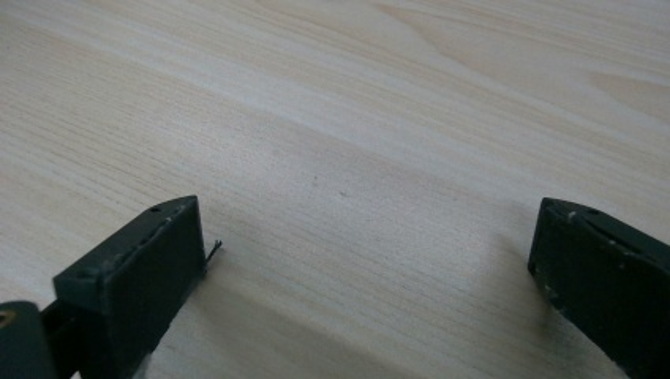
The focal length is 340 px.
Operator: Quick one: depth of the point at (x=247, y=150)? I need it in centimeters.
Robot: 11.8 cm.
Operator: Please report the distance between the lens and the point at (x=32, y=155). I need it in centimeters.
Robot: 11.8 cm.
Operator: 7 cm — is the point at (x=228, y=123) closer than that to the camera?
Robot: No.
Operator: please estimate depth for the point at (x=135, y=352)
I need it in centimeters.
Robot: 6.1 cm.
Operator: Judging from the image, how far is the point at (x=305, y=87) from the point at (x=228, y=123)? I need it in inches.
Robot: 1.2 in.
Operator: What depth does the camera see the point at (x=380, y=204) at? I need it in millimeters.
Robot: 109 mm.
